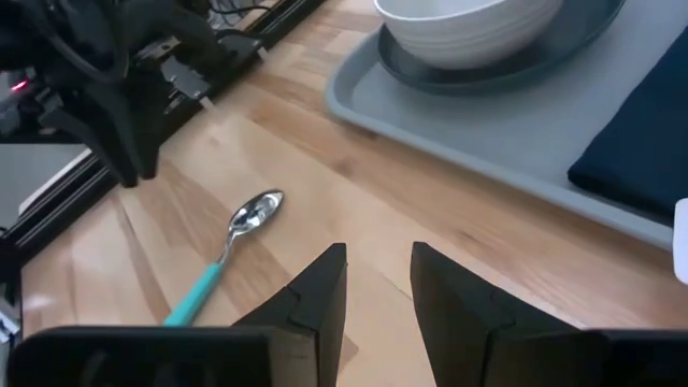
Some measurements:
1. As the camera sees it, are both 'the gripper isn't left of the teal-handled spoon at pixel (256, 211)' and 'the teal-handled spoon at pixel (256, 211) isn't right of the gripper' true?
yes
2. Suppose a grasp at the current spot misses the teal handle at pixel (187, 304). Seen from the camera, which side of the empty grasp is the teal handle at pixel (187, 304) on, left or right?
left
